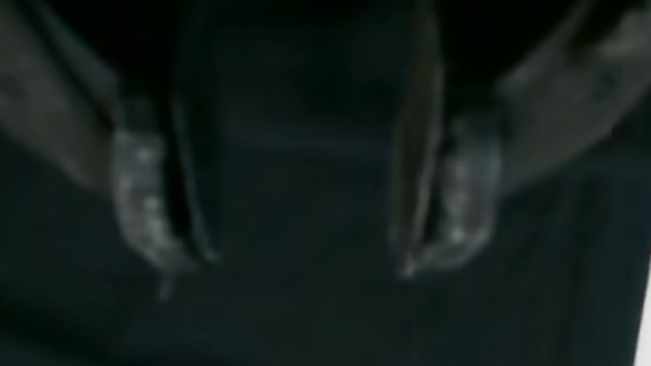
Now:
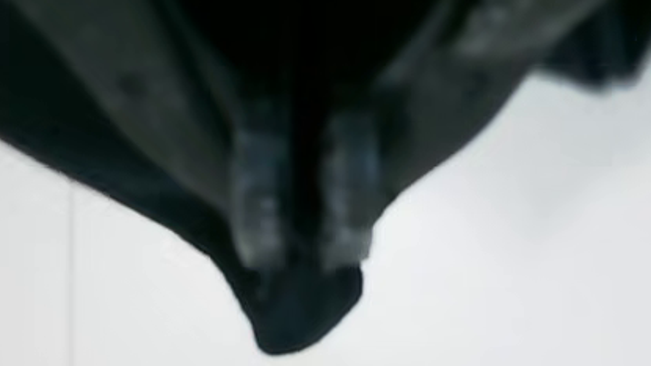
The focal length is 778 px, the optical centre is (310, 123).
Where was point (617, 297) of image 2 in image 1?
out of view
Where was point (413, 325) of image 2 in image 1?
out of view
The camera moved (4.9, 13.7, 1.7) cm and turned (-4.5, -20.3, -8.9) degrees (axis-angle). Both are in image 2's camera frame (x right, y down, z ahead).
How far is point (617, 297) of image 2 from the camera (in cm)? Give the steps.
Same point in image 1: out of view, so can't triangulate
Estimated depth: about 17.0 cm
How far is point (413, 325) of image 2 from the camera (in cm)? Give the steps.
Same point in image 1: out of view, so can't triangulate
Estimated depth: about 20.4 cm
